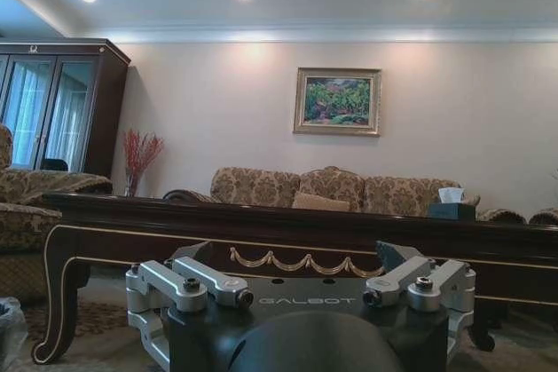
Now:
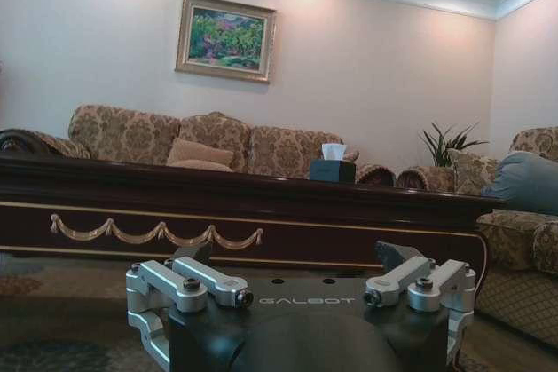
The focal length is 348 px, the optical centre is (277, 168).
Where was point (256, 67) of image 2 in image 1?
[366, 123]
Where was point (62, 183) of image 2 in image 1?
[238, 224]
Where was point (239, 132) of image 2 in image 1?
[353, 184]
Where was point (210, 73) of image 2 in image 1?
[324, 132]
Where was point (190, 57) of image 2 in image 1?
[305, 119]
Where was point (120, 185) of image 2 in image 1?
[277, 224]
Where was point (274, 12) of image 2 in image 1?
[379, 71]
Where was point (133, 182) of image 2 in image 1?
[287, 222]
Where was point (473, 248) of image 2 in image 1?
out of view
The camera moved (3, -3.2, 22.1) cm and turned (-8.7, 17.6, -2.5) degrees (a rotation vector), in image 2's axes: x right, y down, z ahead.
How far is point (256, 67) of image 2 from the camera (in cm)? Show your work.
In image 1: (366, 123)
Lens distortion: small
Corrected for the turn = (366, 123) rotated by (8.7, -17.6, 2.5) degrees = (261, 71)
Parallax in x = 261 - 256 = 5 px, too small to triangulate
Depth by eye: about 299.2 cm
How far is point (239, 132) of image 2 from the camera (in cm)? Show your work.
In image 1: (353, 184)
Lens distortion: small
Corrected for the turn = (353, 184) rotated by (8.7, -17.6, 2.5) degrees = (245, 132)
Parallax in x = 245 - 239 = 6 px, too small to triangulate
Depth by eye: about 268.2 cm
